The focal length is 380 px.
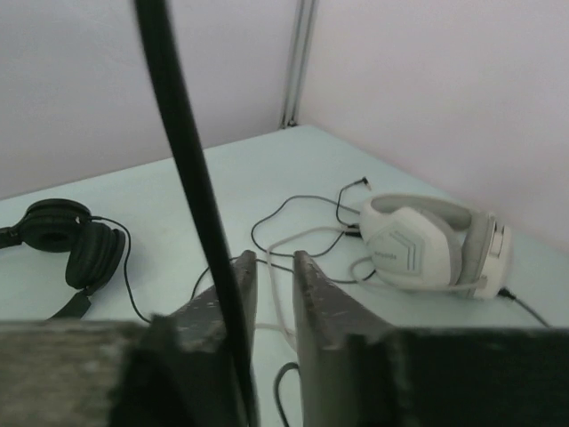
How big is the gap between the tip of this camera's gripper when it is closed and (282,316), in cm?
27.5

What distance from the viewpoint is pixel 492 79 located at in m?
0.594

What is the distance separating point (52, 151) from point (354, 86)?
21.95 inches

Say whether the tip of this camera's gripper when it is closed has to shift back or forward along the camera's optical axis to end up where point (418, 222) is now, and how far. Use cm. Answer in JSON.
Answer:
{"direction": "forward", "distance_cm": 27.2}

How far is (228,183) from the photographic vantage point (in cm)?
61.2

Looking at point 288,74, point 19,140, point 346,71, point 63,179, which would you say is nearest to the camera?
point 19,140

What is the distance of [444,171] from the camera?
0.693 meters

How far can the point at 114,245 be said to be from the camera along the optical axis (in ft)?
1.241

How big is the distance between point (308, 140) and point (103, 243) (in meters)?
0.517

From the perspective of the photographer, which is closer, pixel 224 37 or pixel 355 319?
pixel 355 319

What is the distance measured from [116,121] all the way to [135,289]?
34.5 centimetres

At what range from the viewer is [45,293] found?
14.93 inches

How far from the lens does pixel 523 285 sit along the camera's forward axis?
514 mm

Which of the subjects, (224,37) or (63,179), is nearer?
(63,179)

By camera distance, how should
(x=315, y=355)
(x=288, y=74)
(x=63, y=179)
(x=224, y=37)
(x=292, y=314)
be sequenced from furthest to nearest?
(x=288, y=74), (x=224, y=37), (x=63, y=179), (x=292, y=314), (x=315, y=355)

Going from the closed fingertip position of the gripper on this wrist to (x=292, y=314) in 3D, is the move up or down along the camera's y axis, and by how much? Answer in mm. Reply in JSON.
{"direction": "down", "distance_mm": 91}

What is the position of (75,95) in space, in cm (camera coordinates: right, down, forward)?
(-31.5, -17.7, 56.3)

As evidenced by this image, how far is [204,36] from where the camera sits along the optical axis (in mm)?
663

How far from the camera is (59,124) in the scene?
567 millimetres

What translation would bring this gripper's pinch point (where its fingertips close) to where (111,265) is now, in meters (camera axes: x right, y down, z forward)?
(-0.166, 0.033, 0.221)

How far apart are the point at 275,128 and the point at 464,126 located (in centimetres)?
42.0

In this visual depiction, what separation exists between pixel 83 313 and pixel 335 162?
509 mm

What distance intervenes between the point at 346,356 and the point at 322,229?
506mm

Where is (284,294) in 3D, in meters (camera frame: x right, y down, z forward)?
(-0.001, 0.091, 0.435)

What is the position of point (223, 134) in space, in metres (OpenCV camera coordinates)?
(-0.130, -0.166, 0.807)

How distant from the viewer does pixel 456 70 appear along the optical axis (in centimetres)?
62.6

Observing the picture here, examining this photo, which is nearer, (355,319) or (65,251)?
(355,319)
